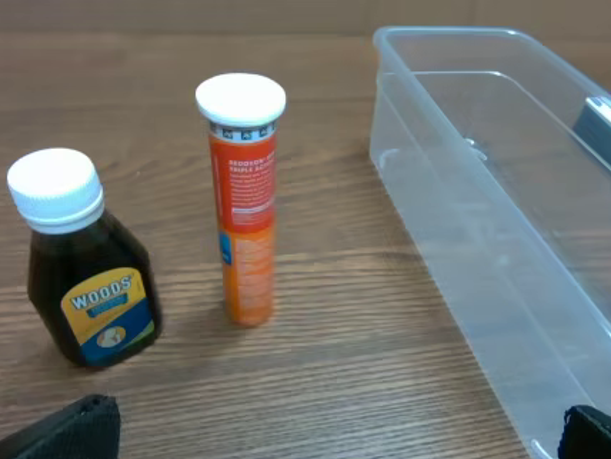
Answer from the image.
Looking at a transparency of this image from its reverse side, is the bottle at pixel (90, 288) to the right or left?
A: right B: left
Answer:
A
If the bottle at pixel (90, 288) slid straight toward the gripper, which way would it move across this image, left or right?
A: left B: right
Answer:
B
